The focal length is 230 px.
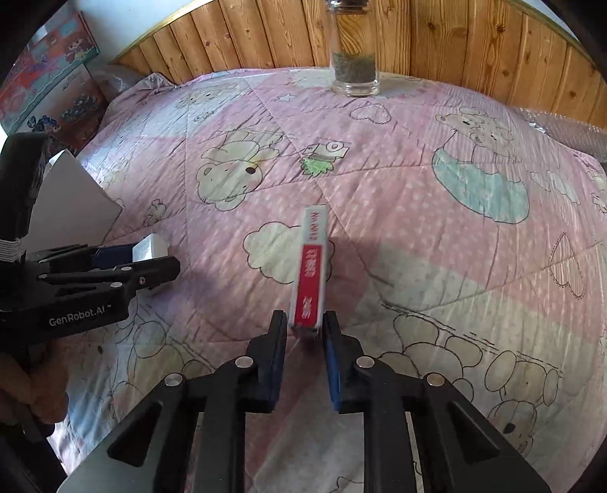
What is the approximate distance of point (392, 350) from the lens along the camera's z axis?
0.119 meters

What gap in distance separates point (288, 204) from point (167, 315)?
0.129 meters

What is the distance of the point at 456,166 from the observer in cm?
17.2

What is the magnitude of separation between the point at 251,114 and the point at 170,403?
1.048 ft

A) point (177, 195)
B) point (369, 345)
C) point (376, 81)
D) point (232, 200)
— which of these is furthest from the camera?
point (376, 81)

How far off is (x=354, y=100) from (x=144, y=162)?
1.037 feet

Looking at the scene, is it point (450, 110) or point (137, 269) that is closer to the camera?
point (137, 269)

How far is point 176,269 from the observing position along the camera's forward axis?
15.5 cm

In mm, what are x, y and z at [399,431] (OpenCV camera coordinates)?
(26, 46, 45)

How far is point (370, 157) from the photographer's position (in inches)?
7.46

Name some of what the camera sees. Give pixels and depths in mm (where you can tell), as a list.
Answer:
- slim red-and-white box (311, 273): 114 mm
- charger (150, 247): 157 mm
- colourful printed box (41, 83)

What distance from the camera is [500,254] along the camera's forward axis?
12.9 centimetres

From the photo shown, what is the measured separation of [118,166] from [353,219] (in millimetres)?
429

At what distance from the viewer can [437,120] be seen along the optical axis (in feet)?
0.681

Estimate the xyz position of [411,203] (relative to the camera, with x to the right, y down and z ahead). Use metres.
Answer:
(0.082, -0.041, 0.161)

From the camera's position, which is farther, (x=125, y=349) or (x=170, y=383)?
(x=125, y=349)

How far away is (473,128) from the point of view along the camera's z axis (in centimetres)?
19.5

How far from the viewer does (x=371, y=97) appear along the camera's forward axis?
0.246 m
